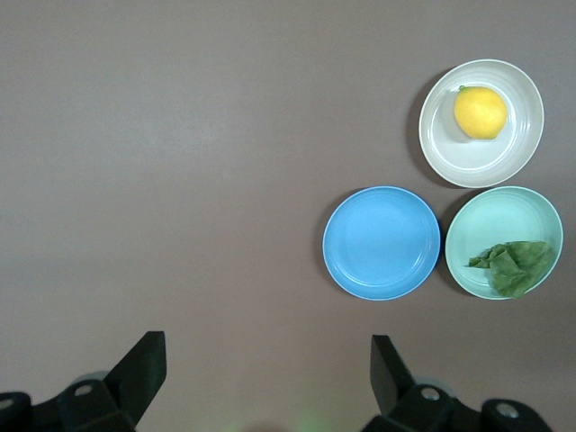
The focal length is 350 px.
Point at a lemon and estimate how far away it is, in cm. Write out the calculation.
Position in the image: (479, 112)
Edges: (480, 86), (480, 139)
Size in the image = 139 − 86 = 53 px
Physical size ≈ 7.5 cm
Distance = focal length × physical size ÷ size in the image = 350 × 7.5 ÷ 53 = 49.5 cm
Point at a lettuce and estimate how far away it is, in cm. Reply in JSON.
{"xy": [513, 264], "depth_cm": 58.7}
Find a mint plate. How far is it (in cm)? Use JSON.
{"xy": [490, 216], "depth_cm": 59.1}
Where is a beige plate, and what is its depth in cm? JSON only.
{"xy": [468, 164], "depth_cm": 57.1}
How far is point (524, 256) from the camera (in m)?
0.583
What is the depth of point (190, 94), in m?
0.560
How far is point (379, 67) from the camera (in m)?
0.553
